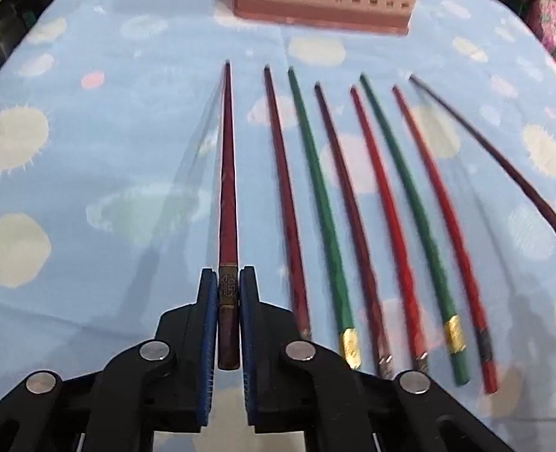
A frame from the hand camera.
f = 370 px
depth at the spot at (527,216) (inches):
10
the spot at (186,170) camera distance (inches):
9
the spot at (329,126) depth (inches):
10
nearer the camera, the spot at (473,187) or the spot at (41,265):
spot at (41,265)
